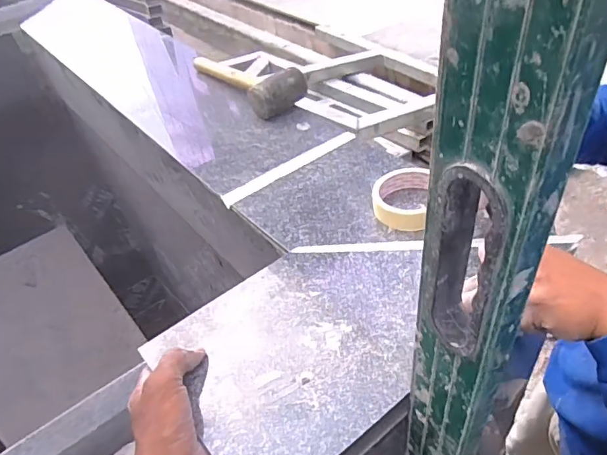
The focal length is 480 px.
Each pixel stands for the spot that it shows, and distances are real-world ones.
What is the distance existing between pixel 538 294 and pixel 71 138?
1.389 meters

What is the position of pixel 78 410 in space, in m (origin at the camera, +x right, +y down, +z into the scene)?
(-0.200, 0.165, 0.436)

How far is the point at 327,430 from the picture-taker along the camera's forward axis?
35.4cm

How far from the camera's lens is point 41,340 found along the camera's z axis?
4.780 ft

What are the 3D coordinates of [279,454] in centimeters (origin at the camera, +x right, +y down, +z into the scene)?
(-1.7, 16.8, 34.6)

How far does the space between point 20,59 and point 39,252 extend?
52.2 cm

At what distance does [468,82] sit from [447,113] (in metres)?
0.019

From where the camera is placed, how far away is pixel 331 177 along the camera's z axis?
0.644 metres

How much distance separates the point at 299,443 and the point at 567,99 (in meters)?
0.294

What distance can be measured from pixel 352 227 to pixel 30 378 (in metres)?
1.299

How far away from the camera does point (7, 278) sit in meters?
1.427

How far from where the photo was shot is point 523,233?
198 mm

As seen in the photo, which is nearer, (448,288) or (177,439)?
(448,288)

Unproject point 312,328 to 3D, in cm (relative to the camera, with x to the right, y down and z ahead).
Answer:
(0.9, 9.2, 42.9)

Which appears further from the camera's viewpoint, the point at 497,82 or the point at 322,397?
the point at 322,397

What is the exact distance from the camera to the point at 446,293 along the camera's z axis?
0.894ft

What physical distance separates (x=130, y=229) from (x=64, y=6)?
0.658m

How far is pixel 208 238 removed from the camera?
2.595 ft

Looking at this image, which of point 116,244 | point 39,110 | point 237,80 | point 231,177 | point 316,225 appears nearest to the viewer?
point 316,225

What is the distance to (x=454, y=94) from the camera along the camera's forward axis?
0.658ft

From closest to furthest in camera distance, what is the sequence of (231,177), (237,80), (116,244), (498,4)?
1. (498,4)
2. (231,177)
3. (237,80)
4. (116,244)

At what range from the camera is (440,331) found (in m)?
0.284
